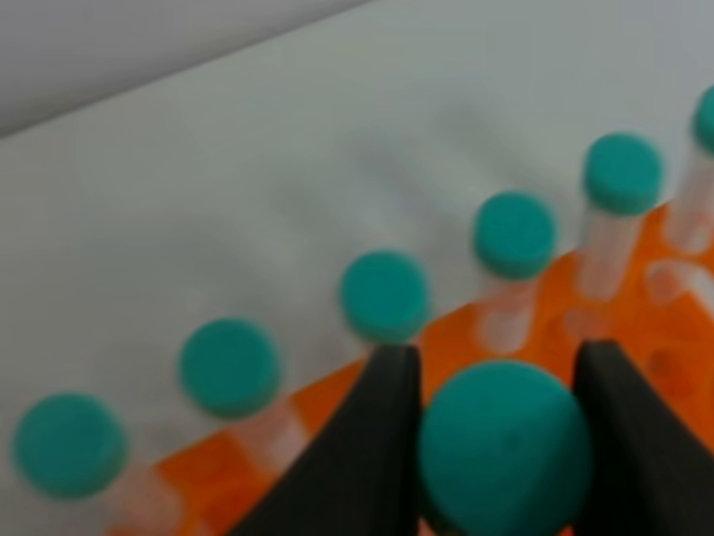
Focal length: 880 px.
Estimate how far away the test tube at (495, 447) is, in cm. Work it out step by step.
Physical size ≈ 1.9 cm
Endpoints: (418, 447), (592, 447)
Size in pixels = 592 - 418 = 174 px
Distance = focal length * physical size / size in pixels = 880 * 1.9 / 174 = 9.6 cm
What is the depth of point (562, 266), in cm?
27.4
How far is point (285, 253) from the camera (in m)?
0.33
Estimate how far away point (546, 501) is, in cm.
9.2
